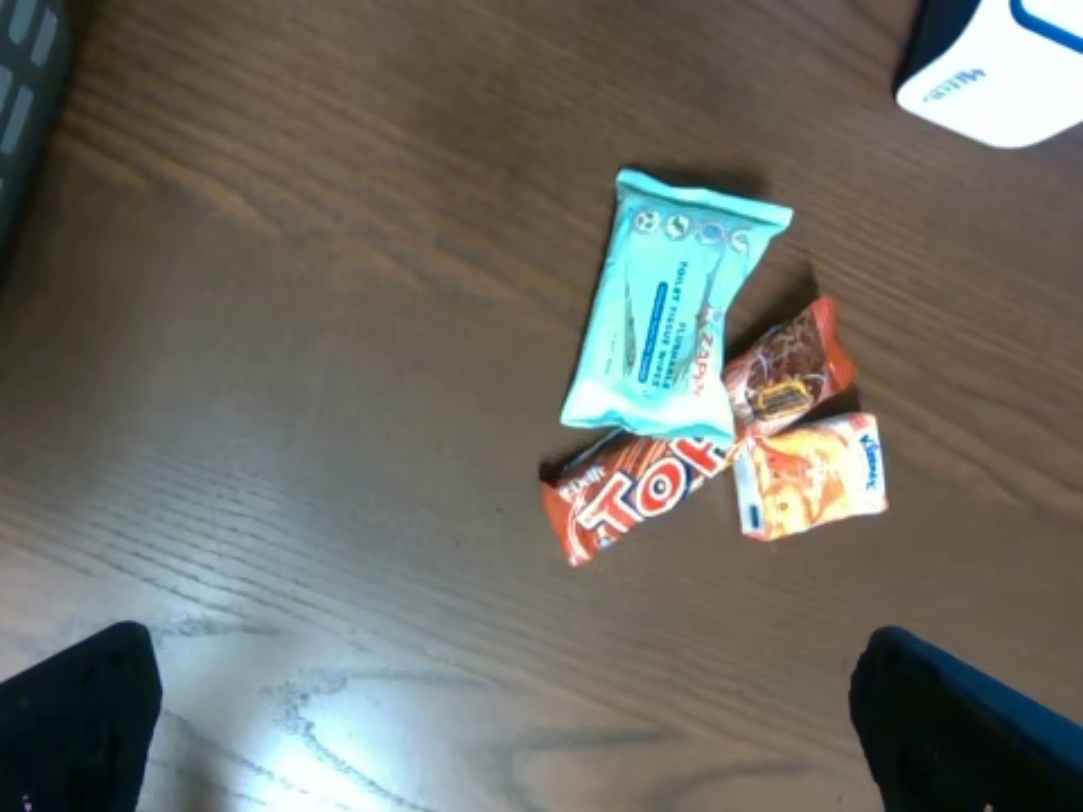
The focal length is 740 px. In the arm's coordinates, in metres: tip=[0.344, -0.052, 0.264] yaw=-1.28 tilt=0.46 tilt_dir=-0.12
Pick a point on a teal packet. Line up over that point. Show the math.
Teal packet: at (666, 301)
Going straight down, the gripper lands at: (390, 453)
Gap right in the image ≈ 0.128 m
Gap up in the image ≈ 0.076 m
Image right, in the arm's axes = (cos(yaw), sin(yaw)) = (cos(-1.28), sin(-1.28)) = (0.287, -0.958)
Image up, in the arm's axes = (-sin(yaw), cos(yaw)) = (0.958, 0.287)
Move = gap right · image right + gap up · image up = 0.128 · (0.287, -0.958) + 0.076 · (0.958, 0.287) = (0.110, -0.101) m
New position = tip + move = (0.344, -0.052) + (0.110, -0.101) = (0.454, -0.153) m
Distance to move = √(0.110² + (-0.101)²) = 0.149 m
Lined up already (within 0.02 m)? 0.149 ≥ 0.02, so no
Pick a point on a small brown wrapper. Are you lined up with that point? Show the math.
Small brown wrapper: at (784, 368)
Going straight down, the gripper lands at: (390, 453)
Gap right in the image ≈ 0.193 m
Gap up in the image ≈ 0.046 m
Image right, in the arm's axes = (cos(yaw), sin(yaw)) = (cos(-1.28), sin(-1.28)) = (0.287, -0.958)
Image up, in the arm's axes = (-sin(yaw), cos(yaw)) = (0.958, 0.287)
Move = gap right · image right + gap up · image up = 0.193 · (0.287, -0.958) + 0.046 · (0.958, 0.287) = (0.099, -0.172) m
New position = tip + move = (0.344, -0.052) + (0.099, -0.172) = (0.443, -0.224) m
Distance to move = √(0.099² + (-0.172)²) = 0.198 m
Lined up (within 0.02 m)? 0.198 ≥ 0.02, so no
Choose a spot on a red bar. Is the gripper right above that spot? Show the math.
Red bar: at (644, 492)
Going straight down, the gripper lands at: (390, 453)
Gap right in the image ≈ 0.123 m
Gap up in the image ≈ -0.017 m
Image right, in the arm's axes = (cos(yaw), sin(yaw)) = (cos(-1.28), sin(-1.28)) = (0.287, -0.958)
Image up, in the arm's axes = (-sin(yaw), cos(yaw)) = (0.958, 0.287)
Move = gap right · image right + gap up · image up = 0.123 · (0.287, -0.958) + (-0.017) · (0.958, 0.287) = (0.019, -0.123) m
New position = tip + move = (0.344, -0.052) + (0.019, -0.123) = (0.363, -0.175) m
Distance to move = √(0.019² + (-0.123)²) = 0.124 m
Lined up (within 0.02 m)? 0.124 ≥ 0.02, so no
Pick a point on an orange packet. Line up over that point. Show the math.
Orange packet: at (813, 477)
Going straight down, the gripper lands at: (390, 453)
Gap right in the image ≈ 0.211 m
Gap up in the image ≈ -0.009 m
Image right, in the arm's axes = (cos(yaw), sin(yaw)) = (cos(-1.28), sin(-1.28)) = (0.287, -0.958)
Image up, in the arm's axes = (-sin(yaw), cos(yaw)) = (0.958, 0.287)
Move = gap right · image right + gap up · image up = 0.211 · (0.287, -0.958) + (-0.009) · (0.958, 0.287) = (0.052, -0.205) m
New position = tip + move = (0.344, -0.052) + (0.052, -0.205) = (0.396, -0.257) m
Distance to move = √(0.052² + (-0.205)²) = 0.211 m
Lined up already (within 0.02 m)? 0.211 ≥ 0.02, so no
